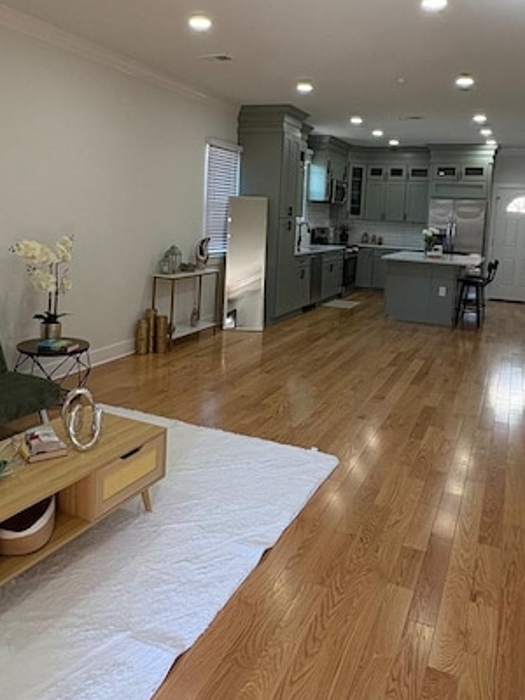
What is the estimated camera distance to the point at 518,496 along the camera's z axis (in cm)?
330

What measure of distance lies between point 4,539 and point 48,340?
7.22 ft

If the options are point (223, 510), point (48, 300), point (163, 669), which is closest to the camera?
point (163, 669)

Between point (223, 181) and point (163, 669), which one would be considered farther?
point (223, 181)

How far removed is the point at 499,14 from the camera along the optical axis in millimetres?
3399

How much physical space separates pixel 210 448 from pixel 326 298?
20.2 ft

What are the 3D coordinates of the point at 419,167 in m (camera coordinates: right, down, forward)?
(2.88, -3.45, 10.14)

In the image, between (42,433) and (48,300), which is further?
(48,300)

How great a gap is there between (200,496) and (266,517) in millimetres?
377

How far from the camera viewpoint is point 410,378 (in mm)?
5418

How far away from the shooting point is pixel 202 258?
6.67 m

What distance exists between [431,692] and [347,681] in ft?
0.87

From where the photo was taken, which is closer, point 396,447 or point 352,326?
point 396,447

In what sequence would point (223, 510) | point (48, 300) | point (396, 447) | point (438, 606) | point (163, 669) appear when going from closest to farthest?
point (163, 669)
point (438, 606)
point (223, 510)
point (396, 447)
point (48, 300)

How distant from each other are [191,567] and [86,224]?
3.38 meters

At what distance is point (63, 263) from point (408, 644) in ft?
12.1

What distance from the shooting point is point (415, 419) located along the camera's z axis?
4398mm

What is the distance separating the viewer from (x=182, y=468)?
3.38m

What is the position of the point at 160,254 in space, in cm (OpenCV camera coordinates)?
(-110, -108, 603)

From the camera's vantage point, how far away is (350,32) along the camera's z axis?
388 centimetres

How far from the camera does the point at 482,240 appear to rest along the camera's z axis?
948 cm

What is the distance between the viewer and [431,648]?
7.18 feet

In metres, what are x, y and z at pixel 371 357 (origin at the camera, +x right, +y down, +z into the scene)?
(1.15, 0.01, 6.12)
